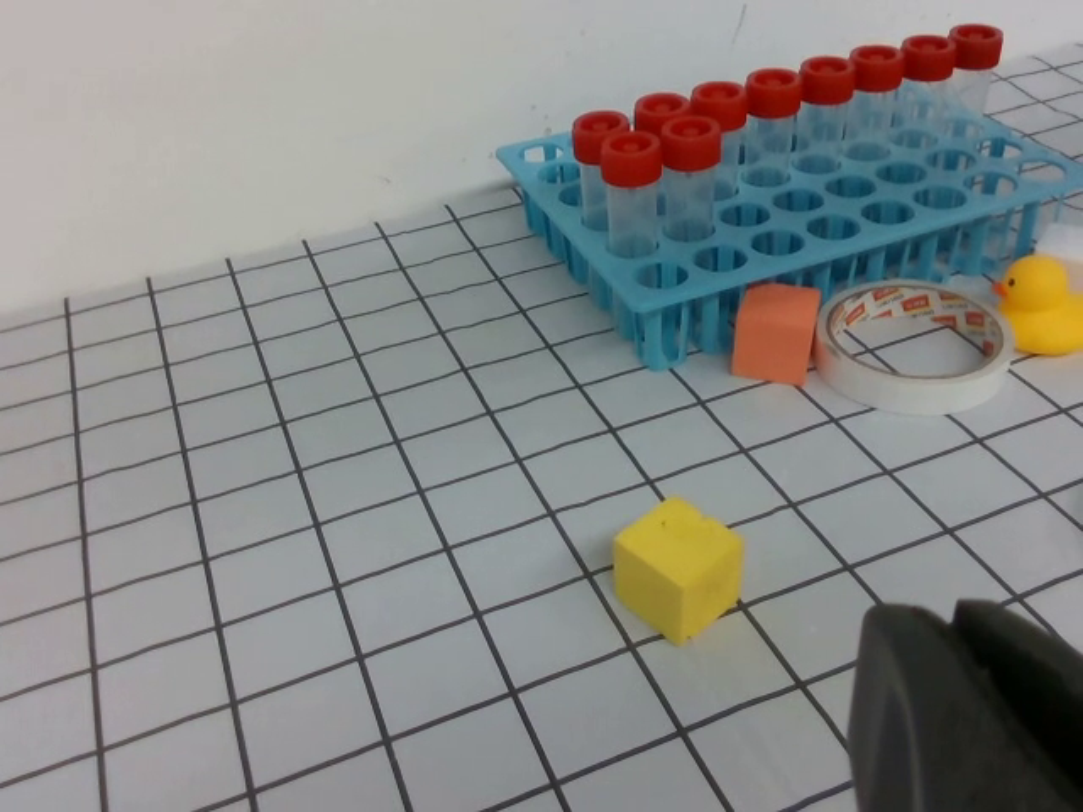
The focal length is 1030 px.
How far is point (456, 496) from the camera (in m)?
0.46
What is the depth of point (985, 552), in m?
0.42
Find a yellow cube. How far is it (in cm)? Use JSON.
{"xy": [679, 567], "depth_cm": 37.4}
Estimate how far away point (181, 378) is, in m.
0.55
